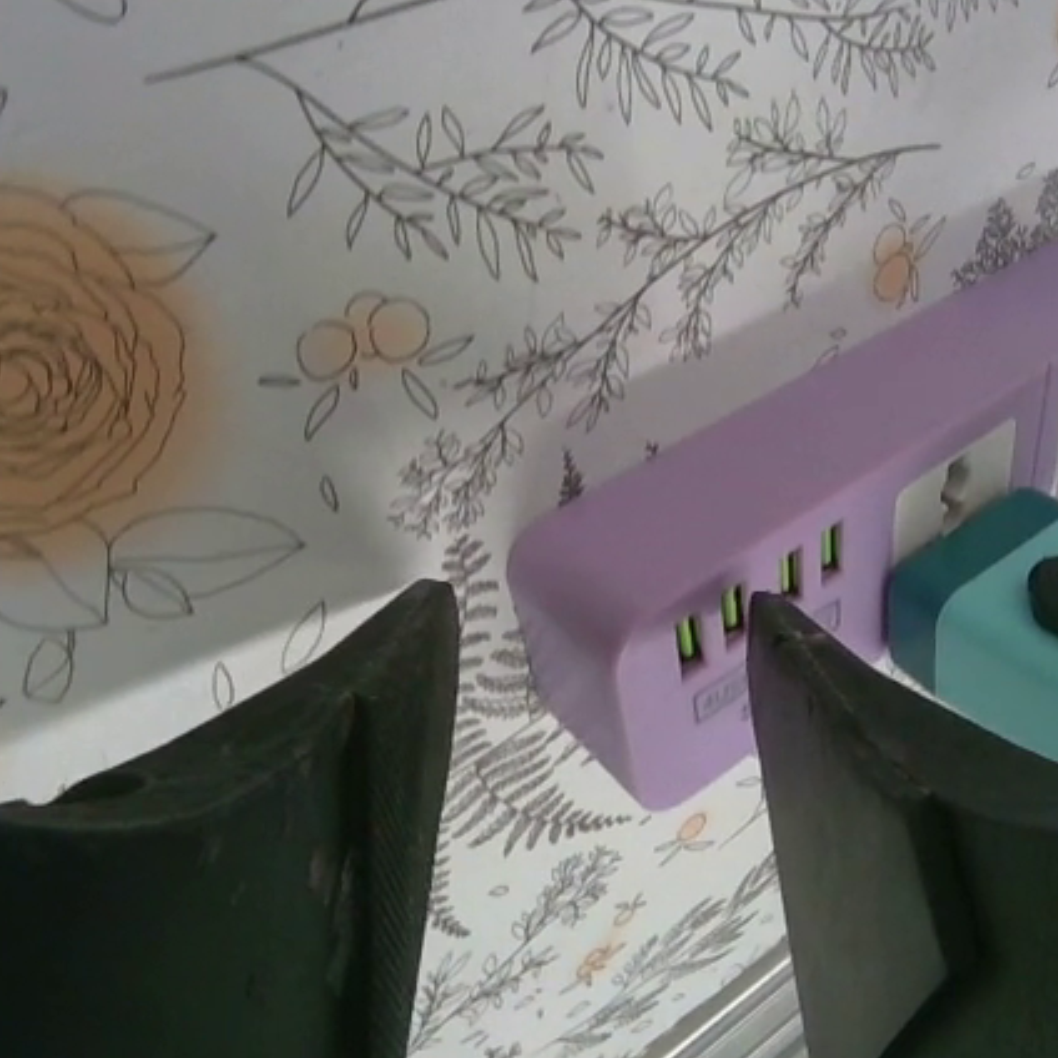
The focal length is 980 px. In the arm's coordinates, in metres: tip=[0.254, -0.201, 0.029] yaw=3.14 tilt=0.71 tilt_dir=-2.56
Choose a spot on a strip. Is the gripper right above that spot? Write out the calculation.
Strip: pixel (902, 420)
Going straight down, the gripper lands at: (586, 595)
Offset right in the picture ≈ 0.068 m
Offset up in the picture ≈ 0.013 m
Picture right, in the arm's axes = (cos(yaw), sin(yaw)) = (cos(3.14), sin(3.14)) = (-1.000, 0.002)
Picture up, in the arm's axes = (-sin(yaw), cos(yaw)) = (-0.002, -1.000)
Move = offset right × picture right + offset up × picture up = 0.068 × (-1.000, 0.002) + 0.013 × (-0.002, -1.000) = (-0.068, -0.013) m
Target = tip + move = (0.254, -0.201) + (-0.068, -0.013) = (0.186, -0.214) m
Length of the move = √((-0.068)² + (-0.013)²) = 0.069 m
Lined up (within 0.02 m)? 0.069 ≥ 0.02, so no
